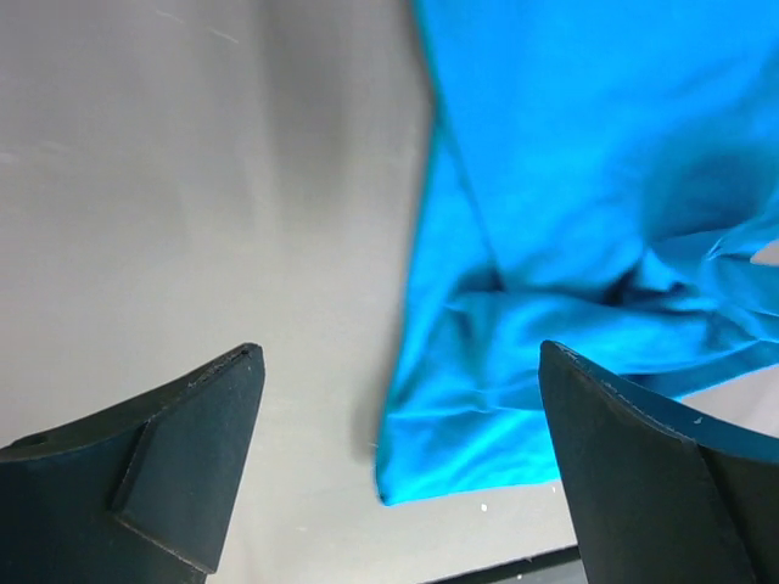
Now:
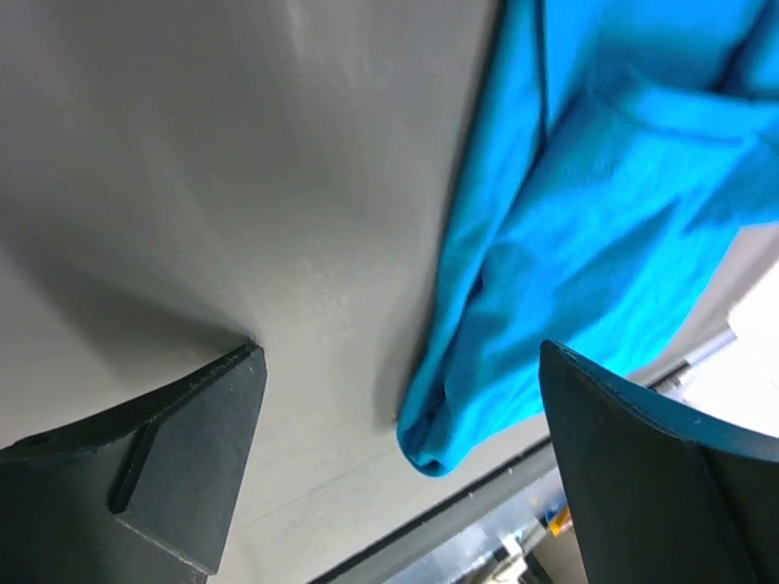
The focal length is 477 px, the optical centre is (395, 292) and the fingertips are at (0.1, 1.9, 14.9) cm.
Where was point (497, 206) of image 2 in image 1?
[444, 272]
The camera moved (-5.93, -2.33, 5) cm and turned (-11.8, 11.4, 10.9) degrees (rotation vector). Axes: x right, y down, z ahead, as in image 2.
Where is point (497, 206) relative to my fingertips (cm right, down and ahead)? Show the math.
In image 1: (444, 272)
Lens distortion: small
Corrected for the turn = (444, 272) rotated by (11.8, -11.4, -10.9) degrees = (335, 171)
Disparity in x = 335 − 497 = -162 px
Pixels from centre = 335 − 395 = -60 px
Depth = (focal length × move right − pixels from centre × move ahead) ÷ disparity = (477 × (-5.93) − (-60) × 5) ÷ (-162) = (-2828.61 − (-300)) ÷ (-162) = -2528.61 ÷ (-162) = 15.6 cm
Right of the camera = (x − centre x) × depth ÷ focal length = (497 − 395) × 15.6 ÷ 477 = 3.3 cm
Down from the camera = (y − centre y) × depth ÷ focal length = (206 − 292) × 15.6 ÷ 477 = -2.8 cm
Offset = (right, down, depth) − fingertips = (3.3, -2.8, 15.6) − (0.1, 1.9, 14.9) = (3.2, -4.7, 0.7) cm
Between the fingers? no
